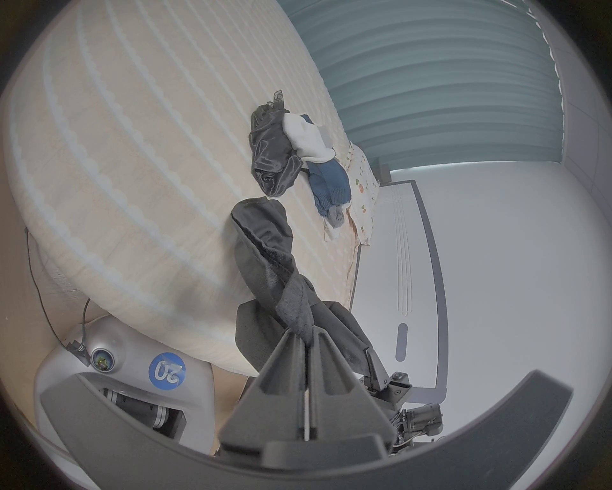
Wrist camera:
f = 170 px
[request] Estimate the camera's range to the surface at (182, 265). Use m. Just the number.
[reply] 0.20
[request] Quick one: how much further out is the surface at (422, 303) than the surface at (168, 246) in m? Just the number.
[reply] 0.42
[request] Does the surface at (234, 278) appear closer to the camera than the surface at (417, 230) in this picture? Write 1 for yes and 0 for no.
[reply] 1
